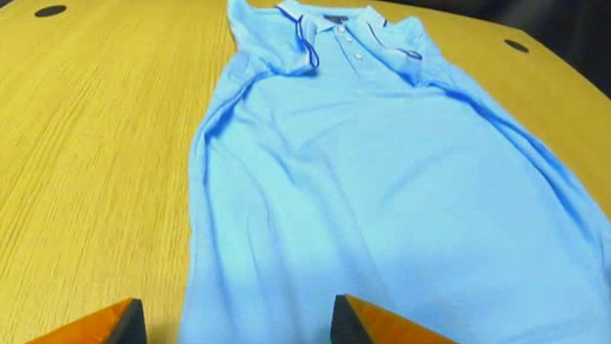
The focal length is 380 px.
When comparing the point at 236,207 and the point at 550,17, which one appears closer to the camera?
the point at 236,207

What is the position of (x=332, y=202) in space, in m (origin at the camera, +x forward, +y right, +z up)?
(0.236, 0.017, -0.022)

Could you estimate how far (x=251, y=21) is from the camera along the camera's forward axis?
416mm

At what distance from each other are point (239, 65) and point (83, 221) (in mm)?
210

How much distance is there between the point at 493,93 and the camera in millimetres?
412

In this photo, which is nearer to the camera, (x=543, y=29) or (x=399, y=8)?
(x=399, y=8)

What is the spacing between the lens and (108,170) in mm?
227

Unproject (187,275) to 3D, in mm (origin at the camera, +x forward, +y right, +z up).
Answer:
(186, -61, -64)

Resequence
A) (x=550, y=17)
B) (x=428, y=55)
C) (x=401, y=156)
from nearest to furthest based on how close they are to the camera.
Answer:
(x=401, y=156) < (x=428, y=55) < (x=550, y=17)

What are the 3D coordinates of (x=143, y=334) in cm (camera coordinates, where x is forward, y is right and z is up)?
(13.3, -6.4, -7.8)

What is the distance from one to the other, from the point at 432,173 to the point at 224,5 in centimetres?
41.5

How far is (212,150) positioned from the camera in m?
0.255

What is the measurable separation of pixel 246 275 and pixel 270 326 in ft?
0.114

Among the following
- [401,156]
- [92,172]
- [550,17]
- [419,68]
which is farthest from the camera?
[550,17]

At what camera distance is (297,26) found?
0.429 m

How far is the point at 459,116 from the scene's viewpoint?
337 mm

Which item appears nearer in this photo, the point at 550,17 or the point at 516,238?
the point at 516,238

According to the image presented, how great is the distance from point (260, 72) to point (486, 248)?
252 mm

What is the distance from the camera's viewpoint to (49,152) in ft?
0.747

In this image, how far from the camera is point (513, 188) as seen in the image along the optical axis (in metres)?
0.270

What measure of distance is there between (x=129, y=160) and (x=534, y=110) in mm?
449

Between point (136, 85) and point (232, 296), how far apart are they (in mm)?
238

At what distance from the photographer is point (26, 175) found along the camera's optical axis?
0.680ft
